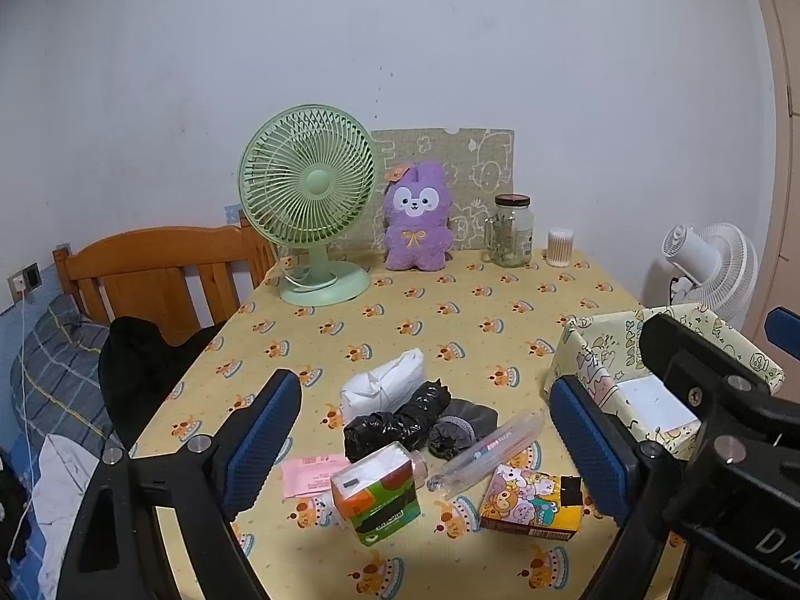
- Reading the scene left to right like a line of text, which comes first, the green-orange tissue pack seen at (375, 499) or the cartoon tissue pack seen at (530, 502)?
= the green-orange tissue pack
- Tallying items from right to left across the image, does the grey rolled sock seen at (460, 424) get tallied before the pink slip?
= yes
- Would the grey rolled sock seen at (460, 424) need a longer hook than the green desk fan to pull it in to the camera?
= no
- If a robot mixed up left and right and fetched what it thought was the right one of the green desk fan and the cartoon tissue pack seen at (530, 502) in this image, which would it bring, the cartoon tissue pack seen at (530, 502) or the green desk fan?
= the green desk fan
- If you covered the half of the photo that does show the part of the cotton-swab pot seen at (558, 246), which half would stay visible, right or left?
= left
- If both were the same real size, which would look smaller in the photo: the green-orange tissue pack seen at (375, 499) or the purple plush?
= the purple plush
